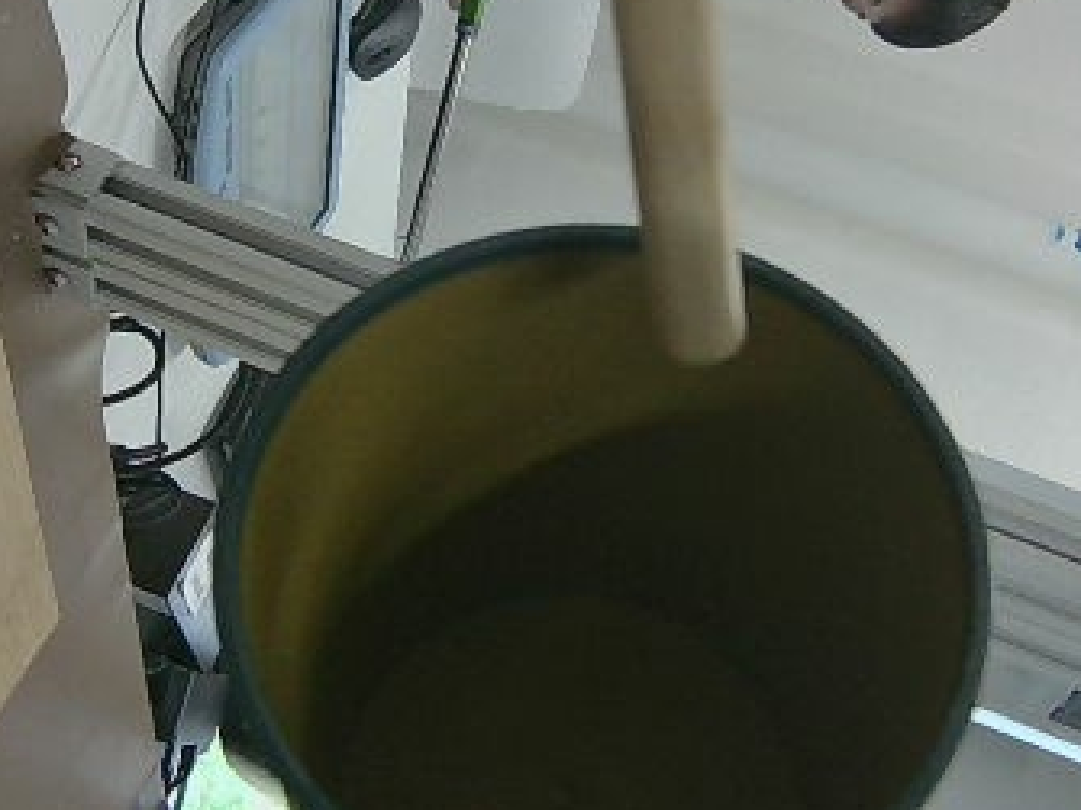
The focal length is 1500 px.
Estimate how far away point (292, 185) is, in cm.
116.7
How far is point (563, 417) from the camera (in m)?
0.192
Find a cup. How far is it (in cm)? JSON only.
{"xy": [601, 624], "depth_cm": 22.2}
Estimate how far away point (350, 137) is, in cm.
134.1
